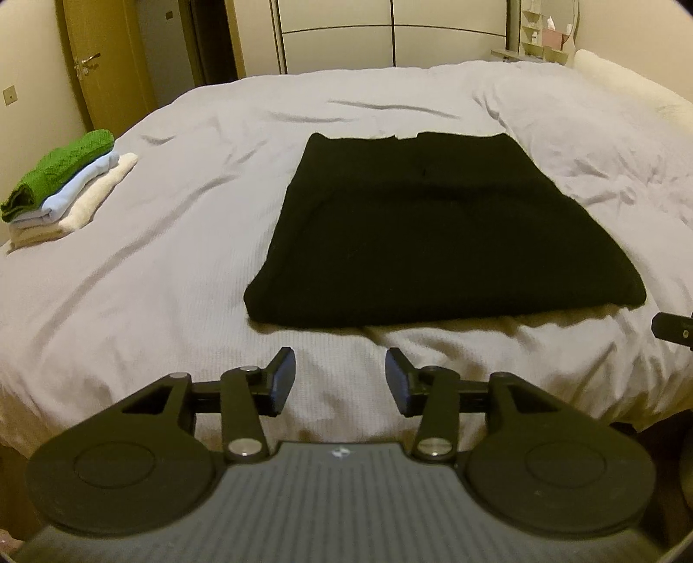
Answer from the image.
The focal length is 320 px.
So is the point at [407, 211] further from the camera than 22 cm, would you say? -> Yes
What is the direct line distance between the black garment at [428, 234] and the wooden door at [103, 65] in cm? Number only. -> 222.2
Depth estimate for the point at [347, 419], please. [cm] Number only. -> 22.3
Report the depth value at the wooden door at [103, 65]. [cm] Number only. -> 126.2
